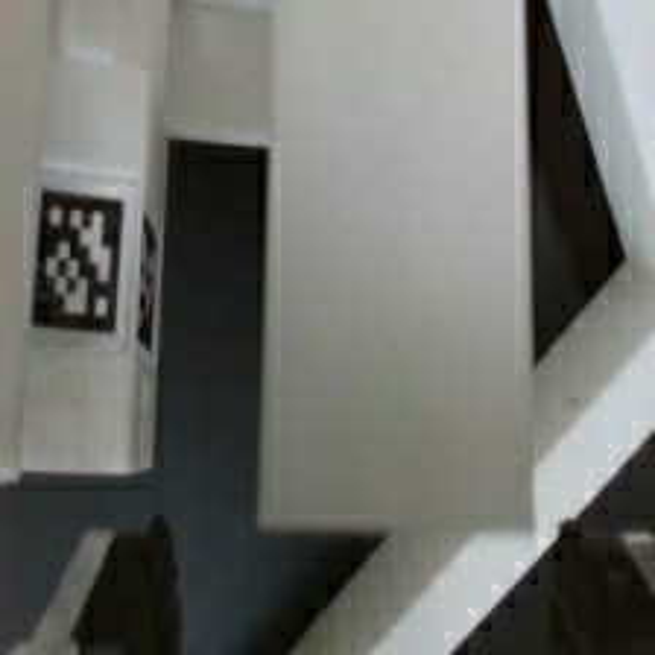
Query: How far does the spot at pixel x=580, y=323 lie from the point of view of this shot?
Result: 18.4 centimetres.
Query: Guess how far the spot at pixel x=144, y=194 is from the lens.
Result: 12.5 centimetres.
Query: Determine whether the spot at pixel x=138, y=562 or the spot at pixel x=217, y=308 is closer to the camera.
Result: The spot at pixel x=138, y=562.
Query: Looking at this photo, what's the depth of the spot at pixel x=68, y=606?
Result: 6.9 centimetres.
Query: Would you say the spot at pixel x=51, y=276 or the spot at pixel x=638, y=425 is farther from the camera?
Result: The spot at pixel x=638, y=425.
